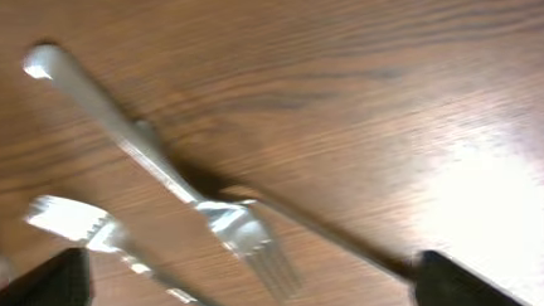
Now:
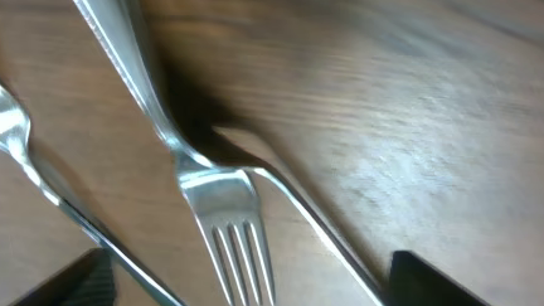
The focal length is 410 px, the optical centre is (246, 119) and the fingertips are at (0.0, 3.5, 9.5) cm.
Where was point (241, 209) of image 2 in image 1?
[258, 235]
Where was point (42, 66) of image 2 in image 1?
[122, 192]
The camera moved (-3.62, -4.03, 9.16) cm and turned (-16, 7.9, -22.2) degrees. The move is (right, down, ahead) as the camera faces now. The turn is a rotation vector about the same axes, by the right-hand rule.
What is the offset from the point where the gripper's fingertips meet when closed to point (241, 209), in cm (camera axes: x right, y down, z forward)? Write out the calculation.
Match in image 1: (258, 235)
Lens distortion: small
With the camera's turn undone = (258, 235) rotated by (16, -7.9, 22.2) degrees = (181, 106)
Shift in y = 106 - 209 = -103 px
Pixels from centre = 106 - 119 = -13 px
Depth = (focal length * move down - pixels from centre * move ahead) / shift = (410 * (-4.03) - (-13) * 9.16) / (-103) = (-1652.3 - (-119.08)) / (-103) = -1533.22 / (-103) = 14.9 cm
Right of the camera = (x - centre x) * depth / focal length = (241 - 246) * 14.9 / 410 = -0.2 cm
Down from the camera = (y - centre y) * depth / focal length = (209 - 119) * 14.9 / 410 = 3.3 cm
Offset = (right, down, depth) - fingertips = (-0.2, 3.3, 14.9) - (0.0, 3.5, 9.5) = (-0.2, -0.2, 5.4) cm
If I closed now, would that point be between the fingertips? no
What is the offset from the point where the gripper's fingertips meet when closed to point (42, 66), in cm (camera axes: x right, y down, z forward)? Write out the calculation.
Match in image 1: (122, 192)
Lens distortion: small
With the camera's turn undone = (122, 192) rotated by (16, -7.9, 22.2) degrees = (60, 13)
Shift in y = 13 - 66 = -53 px
Pixels from centre = 13 - 119 = -106 px
Depth = (focal length * move down - pixels from centre * move ahead) / shift = (410 * (-4.03) - (-106) * 9.16) / (-53) = (-1652.3 - (-970.96)) / (-53) = -681.34 / (-53) = 12.9 cm
Right of the camera = (x - centre x) * depth / focal length = (42 - 246) * 12.9 / 410 = -6.4 cm
Down from the camera = (y - centre y) * depth / focal length = (66 - 119) * 12.9 / 410 = -1.7 cm
Offset = (right, down, depth) - fingertips = (-6.4, -1.7, 12.9) - (0.0, 3.5, 9.5) = (-6.4, -5.2, 3.4) cm
If I closed now, would that point be between the fingertips? no
